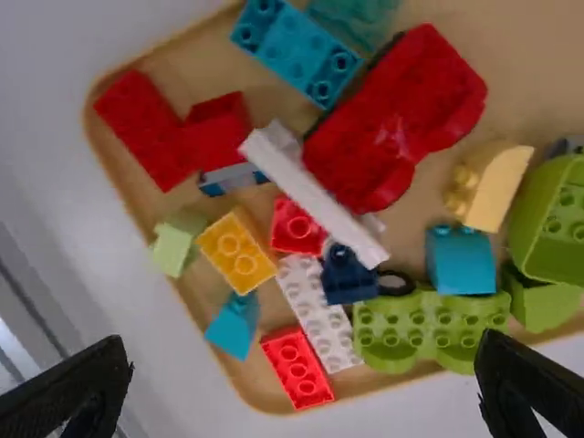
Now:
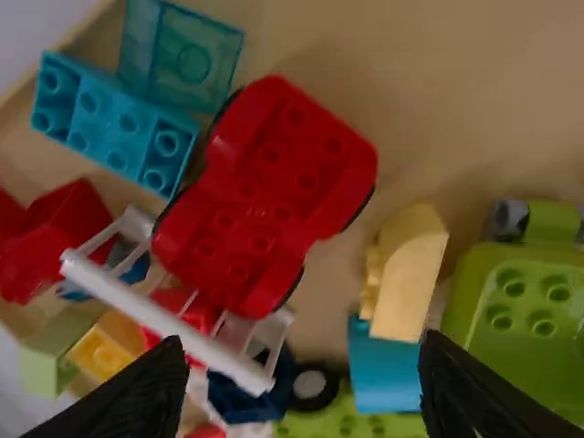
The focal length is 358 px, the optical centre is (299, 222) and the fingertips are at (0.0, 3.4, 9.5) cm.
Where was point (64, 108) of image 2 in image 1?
[260, 28]
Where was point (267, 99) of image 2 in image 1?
[425, 38]
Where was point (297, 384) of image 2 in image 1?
[383, 279]
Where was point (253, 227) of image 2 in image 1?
[389, 136]
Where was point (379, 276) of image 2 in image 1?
[478, 179]
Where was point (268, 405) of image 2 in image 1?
[373, 283]
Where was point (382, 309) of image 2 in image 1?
[476, 205]
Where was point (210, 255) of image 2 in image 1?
[350, 156]
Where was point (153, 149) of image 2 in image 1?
[329, 65]
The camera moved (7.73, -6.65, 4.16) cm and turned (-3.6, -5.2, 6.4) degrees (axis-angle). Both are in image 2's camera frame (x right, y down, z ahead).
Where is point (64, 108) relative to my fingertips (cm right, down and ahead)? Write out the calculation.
Same point in image 1: (260, 28)
Lens distortion: small
Without the rotation = (260, 28) rotated by (3.6, 5.2, -6.4) degrees = (269, 4)
Shift in x = 269 - 64 = 205 px
Pixels from centre = 269 - 299 = -30 px
Depth = (focal length × move right - pixels from centre × move ahead) / shift = (358 × 7.73 - (-30) × 4.16) / 205 = (2767.34 - (-124.8)) / 205 = 2892.14 / 205 = 14.1 cm
Right of the camera ≈ -9.4 cm
Down from the camera ≈ -4.6 cm
Offset = (right, down, depth) - fingertips = (-9.4, -4.6, 14.1) - (0.0, 3.4, 9.5) = (-9.4, -8.0, 4.6) cm
Is that point where the fingertips would close? no
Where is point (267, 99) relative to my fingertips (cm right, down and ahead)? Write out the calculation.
Same point in image 1: (425, 38)
Lens distortion: small
Without the rotation = (425, 38) rotated by (3.6, 5.2, -6.4) degrees = (444, -15)
Shift in x = 444 - 267 = 177 px
Pixels from centre = 444 - 299 = 145 px
Depth = (focal length × move right - pixels from centre × move ahead) / shift = (358 × 7.73 - 145 × 4.16) / 177 = (2767.34 - 603.2) / 177 = 2164.14 / 177 = 12.2 cm
Right of the camera = (x - centre x) × depth / focal length = (267 - 299) × 12.2 / 358 = -1.1 cm
Down from the camera = (y - centre y) × depth / focal length = (99 - 222) × 12.2 / 358 = -4.2 cm
Offset = (right, down, depth) - fingertips = (-1.1, -4.2, 12.2) - (0.0, 3.4, 9.5) = (-1.1, -7.6, 2.7) cm
Is that point where the fingertips would close? no
